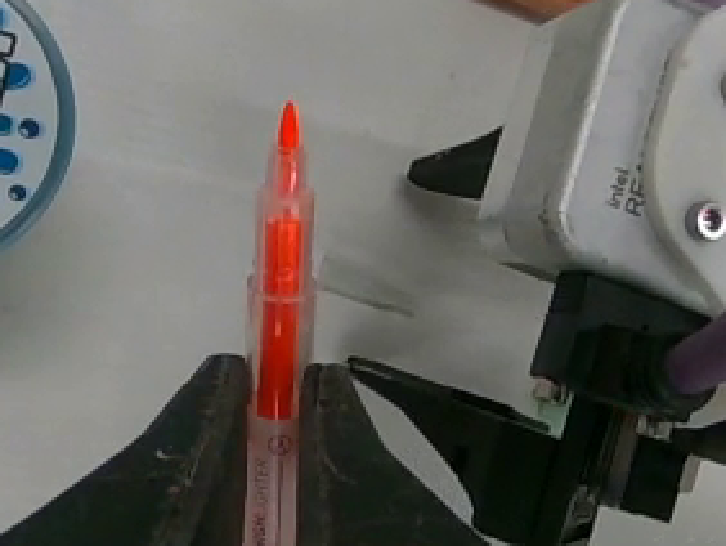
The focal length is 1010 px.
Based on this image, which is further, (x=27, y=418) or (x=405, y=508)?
(x=27, y=418)

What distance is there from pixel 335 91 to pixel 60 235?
0.094 metres

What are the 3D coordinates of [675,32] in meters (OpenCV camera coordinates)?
(0.055, -0.042, 0.180)

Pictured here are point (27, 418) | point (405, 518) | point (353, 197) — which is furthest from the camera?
point (353, 197)

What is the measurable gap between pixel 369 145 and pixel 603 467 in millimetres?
141

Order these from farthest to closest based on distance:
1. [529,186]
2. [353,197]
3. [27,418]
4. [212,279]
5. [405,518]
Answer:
[353,197]
[212,279]
[27,418]
[529,186]
[405,518]

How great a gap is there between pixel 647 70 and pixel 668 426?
7.3cm

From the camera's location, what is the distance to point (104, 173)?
0.272m

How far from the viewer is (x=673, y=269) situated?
0.594ft

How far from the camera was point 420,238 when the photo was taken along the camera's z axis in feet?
1.045

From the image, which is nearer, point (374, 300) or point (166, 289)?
point (166, 289)

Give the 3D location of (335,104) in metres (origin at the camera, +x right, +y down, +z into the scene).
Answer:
(-0.008, -0.051, 0.305)

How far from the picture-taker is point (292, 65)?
0.298 meters

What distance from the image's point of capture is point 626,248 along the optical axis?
7.14 inches

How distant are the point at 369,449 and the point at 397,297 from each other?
20.9cm

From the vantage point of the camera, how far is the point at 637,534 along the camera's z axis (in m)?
0.361

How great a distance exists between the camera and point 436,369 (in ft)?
1.055

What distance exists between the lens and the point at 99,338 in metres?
0.272

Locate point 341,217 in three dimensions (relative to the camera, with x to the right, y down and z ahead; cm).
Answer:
(-0.7, -1.7, 30.5)

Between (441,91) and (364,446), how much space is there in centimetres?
22.9

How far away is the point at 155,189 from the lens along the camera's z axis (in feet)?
0.915

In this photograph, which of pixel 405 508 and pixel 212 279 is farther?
pixel 212 279

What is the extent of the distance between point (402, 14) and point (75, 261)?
0.128 meters
